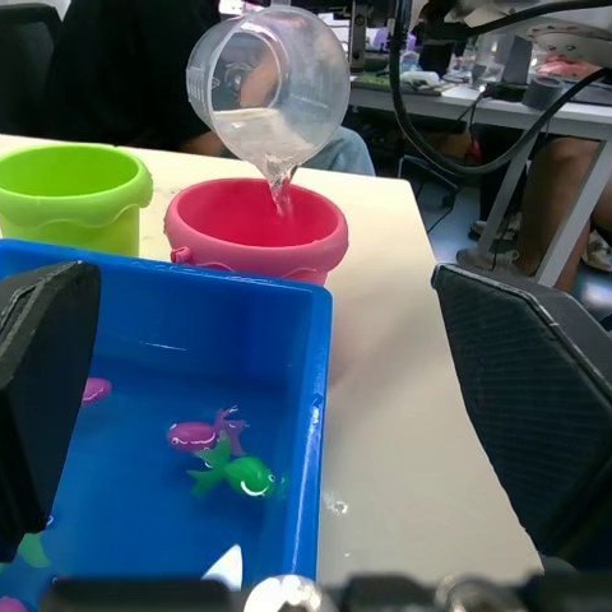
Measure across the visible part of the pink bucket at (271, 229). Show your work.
Real span ≈ 10.7 cm
Edge pixels: (167, 214), (347, 240)
Span in the image = √((347 − 167)² + (240 − 214)²) = 182 px
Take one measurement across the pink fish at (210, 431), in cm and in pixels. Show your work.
Real span ≈ 3.6 cm
Edge pixels: (168, 431), (241, 431)
Span in the image = 241 − 168 = 73 px
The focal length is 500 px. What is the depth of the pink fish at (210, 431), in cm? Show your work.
Depth = focal length × real span / span in the image = 500 × 3.6 / 73 = 24.7 cm
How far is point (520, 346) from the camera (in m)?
0.072
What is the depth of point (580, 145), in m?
1.118
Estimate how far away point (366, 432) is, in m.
0.281
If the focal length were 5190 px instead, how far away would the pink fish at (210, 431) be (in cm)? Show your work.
Depth = focal length × real span / span in the image = 5190 × 3.6 / 73 = 255.9 cm
